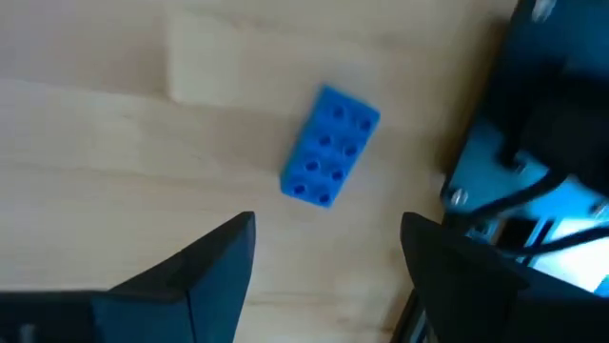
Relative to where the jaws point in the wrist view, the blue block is 0.005 m up.
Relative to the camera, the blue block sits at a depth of 0.184 m.
